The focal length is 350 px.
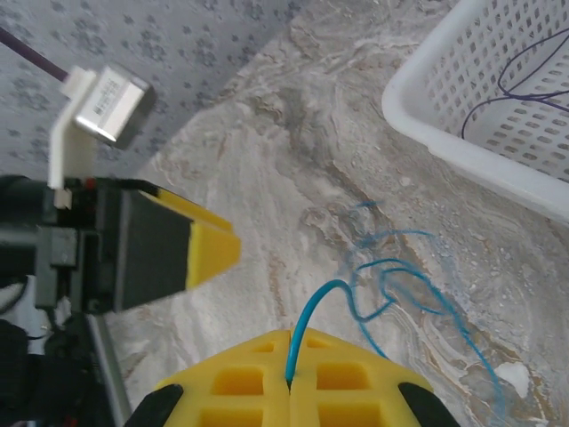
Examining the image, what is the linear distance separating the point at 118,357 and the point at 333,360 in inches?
16.07

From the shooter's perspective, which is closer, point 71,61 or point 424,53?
point 424,53

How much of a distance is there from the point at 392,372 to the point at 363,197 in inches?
11.47

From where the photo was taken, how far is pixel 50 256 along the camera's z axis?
163 millimetres

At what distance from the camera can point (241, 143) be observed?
0.47m

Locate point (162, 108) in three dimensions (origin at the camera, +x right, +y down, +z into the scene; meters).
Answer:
(-0.211, -0.181, 0.592)

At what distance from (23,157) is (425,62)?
0.56 meters

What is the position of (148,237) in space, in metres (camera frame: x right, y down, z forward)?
(-0.065, 0.011, 0.166)

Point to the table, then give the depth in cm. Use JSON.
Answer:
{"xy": [267, 178], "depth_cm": 42.1}

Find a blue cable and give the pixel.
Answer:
(307, 311)

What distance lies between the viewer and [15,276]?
0.624ft

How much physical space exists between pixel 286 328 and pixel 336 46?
1.239 feet

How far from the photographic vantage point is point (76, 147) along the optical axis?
0.619 feet

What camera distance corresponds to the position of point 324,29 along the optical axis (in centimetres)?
50.6

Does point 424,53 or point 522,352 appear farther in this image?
point 424,53

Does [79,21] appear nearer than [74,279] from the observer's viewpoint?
No

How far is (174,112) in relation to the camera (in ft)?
2.00

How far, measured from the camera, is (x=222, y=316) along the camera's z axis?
360 millimetres

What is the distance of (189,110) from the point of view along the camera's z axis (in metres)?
0.62
